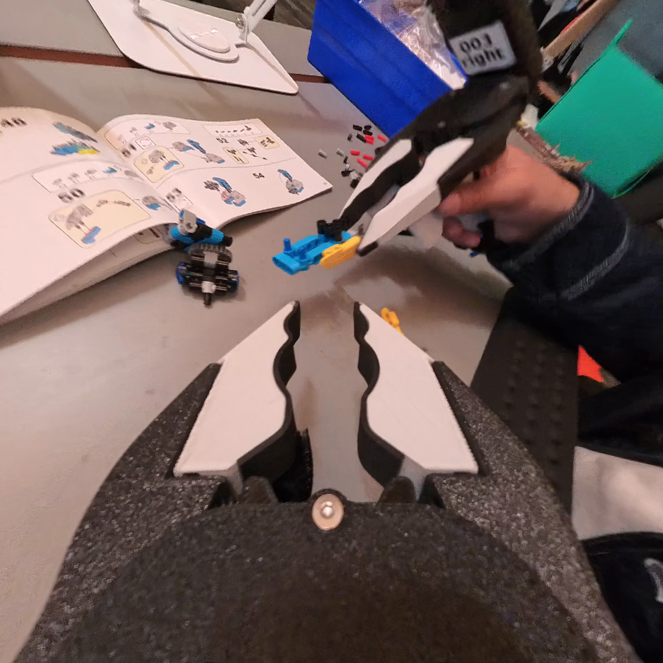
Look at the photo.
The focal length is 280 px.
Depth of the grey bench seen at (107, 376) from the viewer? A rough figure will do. 16 cm
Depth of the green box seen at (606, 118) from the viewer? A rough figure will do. 94 cm
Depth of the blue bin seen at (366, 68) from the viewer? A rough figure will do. 44 cm
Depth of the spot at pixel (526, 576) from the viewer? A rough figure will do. 4 cm
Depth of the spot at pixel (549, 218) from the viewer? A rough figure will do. 24 cm
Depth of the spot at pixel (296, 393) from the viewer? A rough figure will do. 20 cm
